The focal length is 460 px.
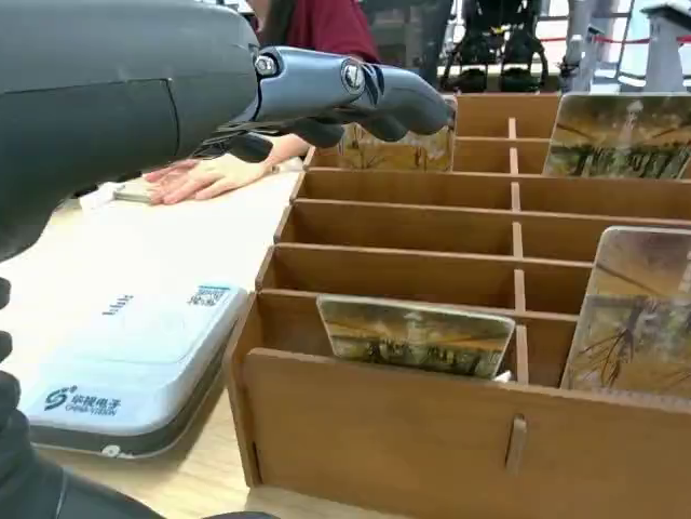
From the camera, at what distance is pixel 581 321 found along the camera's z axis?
0.476 ft

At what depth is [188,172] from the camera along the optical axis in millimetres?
540

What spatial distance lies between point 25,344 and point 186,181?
0.29 metres

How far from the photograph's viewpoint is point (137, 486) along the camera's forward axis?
18.5 centimetres

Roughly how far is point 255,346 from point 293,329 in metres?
0.01

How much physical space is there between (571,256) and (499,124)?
8.4 centimetres

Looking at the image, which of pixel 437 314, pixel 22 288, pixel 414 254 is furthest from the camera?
pixel 22 288

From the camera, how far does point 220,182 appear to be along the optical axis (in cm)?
54.3

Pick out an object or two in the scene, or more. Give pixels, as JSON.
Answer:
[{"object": "taller card", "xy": [676, 318]}, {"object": "box", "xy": [514, 438]}]

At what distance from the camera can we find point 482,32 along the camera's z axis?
181.7 cm

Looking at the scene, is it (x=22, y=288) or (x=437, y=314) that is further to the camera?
(x=22, y=288)

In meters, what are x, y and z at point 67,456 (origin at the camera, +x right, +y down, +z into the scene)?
(-0.122, 0.086, 0.196)

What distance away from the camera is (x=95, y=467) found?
192mm

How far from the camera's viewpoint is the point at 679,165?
183mm

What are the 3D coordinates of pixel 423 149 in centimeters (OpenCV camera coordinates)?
(3.4, -4.7, 20.1)

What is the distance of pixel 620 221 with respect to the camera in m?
0.18

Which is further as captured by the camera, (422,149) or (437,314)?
(422,149)

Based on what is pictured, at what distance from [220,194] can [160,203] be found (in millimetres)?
69
